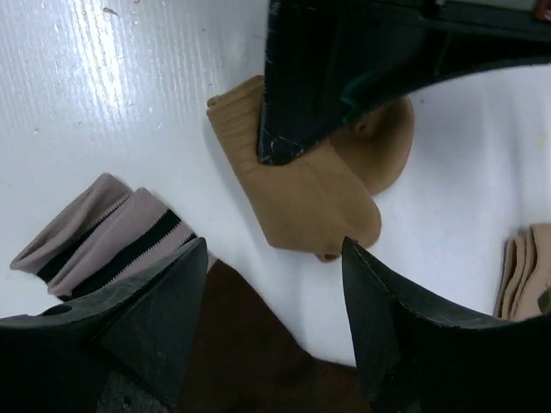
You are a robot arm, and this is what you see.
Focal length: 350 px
The estimated depth of the spot at pixel (545, 177) from the camera is 9.4 inches.
In camera coordinates, the spot at pixel (161, 105) has a depth of 7.7 inches.
The spot at pixel (406, 260) sits deeper in the scene than the spot at pixel (156, 332), by 5.3 inches.
The camera sees the spot at pixel (161, 320) at a depth of 3.9 inches.
Of the spot at pixel (117, 71) and the spot at pixel (345, 47), the one nearer the lens is the spot at pixel (345, 47).
Going straight from the spot at pixel (117, 71) to the spot at pixel (545, 177) covers 11.1 inches.
